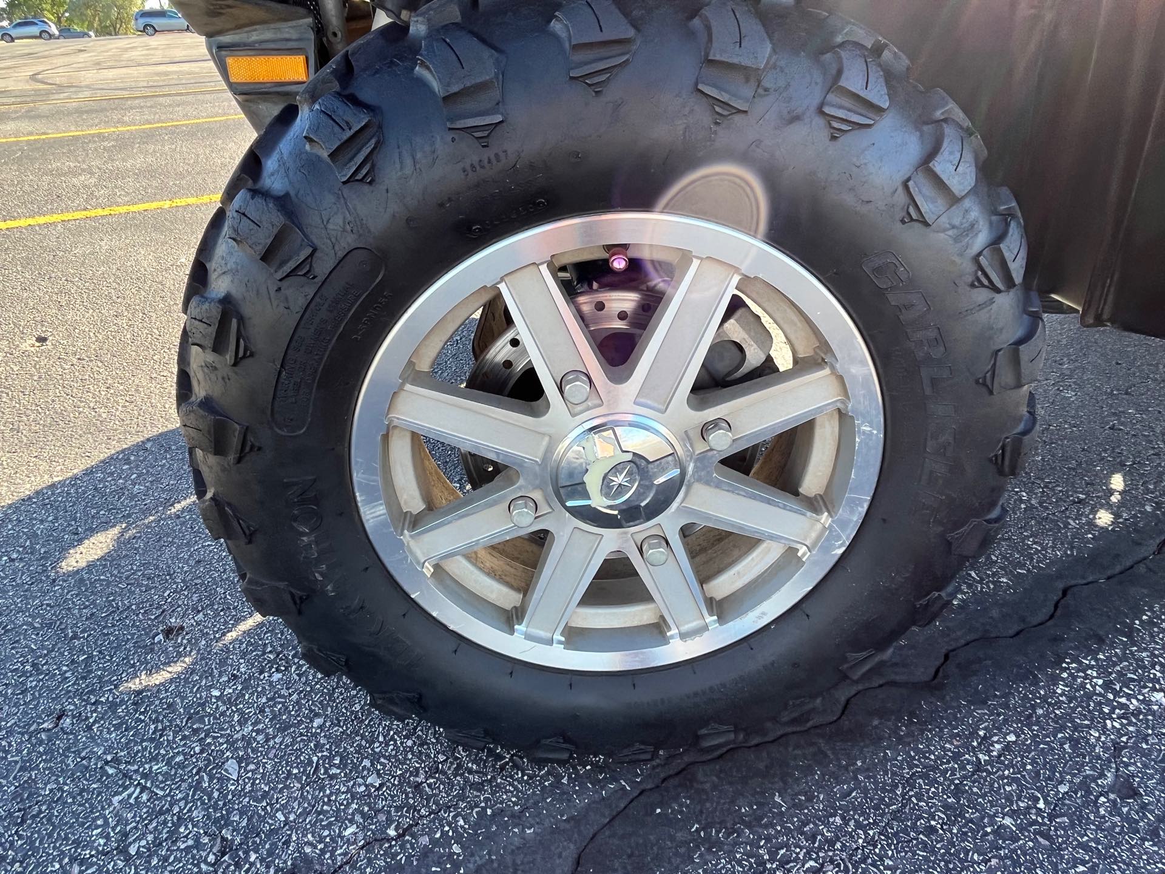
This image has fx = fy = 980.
Q: From the camera, how far is the chrome center cap at (619,473) (centimeters)? Leave out the unit.
A: 68
Q: the depth at the aluminum wheel rim at (626,399) (centimeters)? Leave out the unit.
A: 67
Q: Next, the distance between the machined wheel spoke at (469,420) and the chrome center cap at (619,473). (in centimeters) Leave out the unit.
A: 11
Q: I want to know how far the orange reflector at (267,68) is from the camera. (in centimeters) Leave out the unit.
A: 74
